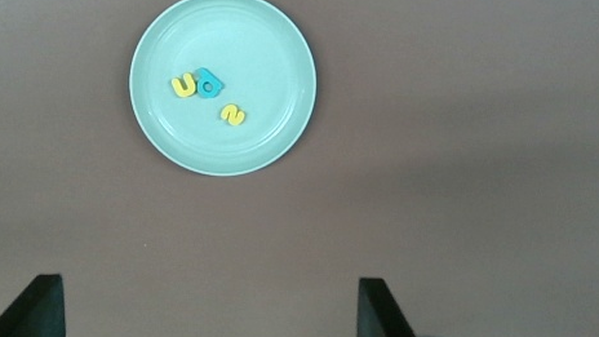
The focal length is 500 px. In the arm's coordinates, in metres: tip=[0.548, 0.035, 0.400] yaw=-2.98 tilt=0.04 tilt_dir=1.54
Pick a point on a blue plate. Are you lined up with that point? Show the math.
Blue plate: at (233, 34)
Where the gripper would land: (237, 107)
Offset right in the image ~ -0.004 m
Offset up in the image ~ 0.080 m
Image right, in the arm's axes = (cos(yaw), sin(yaw)) = (cos(-2.98), sin(-2.98)) = (-0.987, -0.161)
Image up, in the arm's axes = (-sin(yaw), cos(yaw)) = (0.161, -0.987)
Move = offset right * image right + offset up * image up = -0.004 * (-0.987, -0.161) + 0.080 * (0.161, -0.987) = (0.017, -0.078) m
Target = tip + move = (0.548, 0.035) + (0.017, -0.078) = (0.565, -0.043) m
Distance to move = sqrt(0.017**2 + (-0.078)**2) = 0.080 m
Lined up (within 0.02 m)? 0.080 >= 0.02, so no
